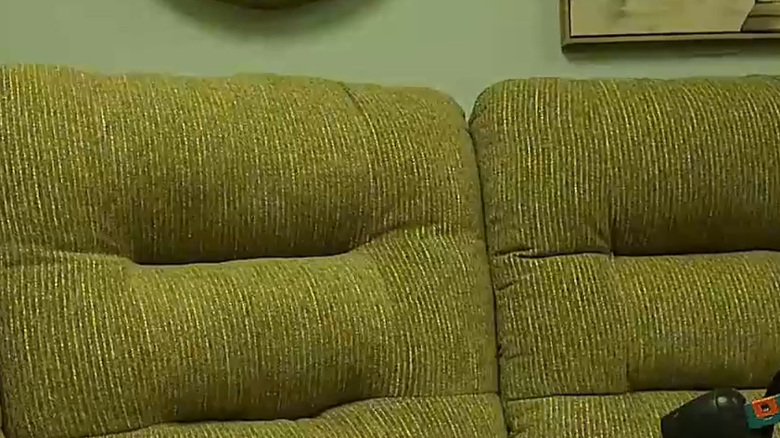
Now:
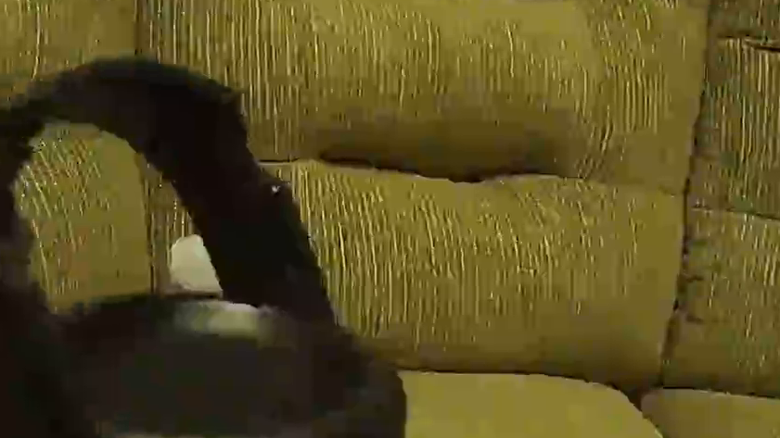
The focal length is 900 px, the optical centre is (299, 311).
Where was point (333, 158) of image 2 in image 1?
[179, 420]
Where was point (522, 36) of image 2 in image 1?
[324, 289]
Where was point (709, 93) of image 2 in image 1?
[496, 303]
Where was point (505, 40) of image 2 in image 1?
[307, 295]
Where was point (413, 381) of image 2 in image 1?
out of view
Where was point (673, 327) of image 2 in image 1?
out of view
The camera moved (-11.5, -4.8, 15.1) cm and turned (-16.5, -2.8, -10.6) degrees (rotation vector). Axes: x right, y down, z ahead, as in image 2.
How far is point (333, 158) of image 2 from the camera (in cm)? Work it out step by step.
Same point in image 1: (179, 420)
Lens distortion: small
With the camera's turn undone = (179, 420) rotated by (16.5, 2.8, 10.6) degrees = (229, 140)
Parallax in x = 229 - 333 = -104 px
Pixels from centre = 229 - 299 = -70 px
Depth = (focal length · move right - pixels from centre · move ahead) / parallax = (900 · (-11.5) - (-70) · 15.1) / (-104) = (-10350 - (-1057)) / (-104) = -9293 / (-104) = 89.4 cm
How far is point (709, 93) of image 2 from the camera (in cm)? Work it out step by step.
Same point in image 1: (496, 303)
Lens distortion: too large to triangulate
Depth ≈ 102.0 cm
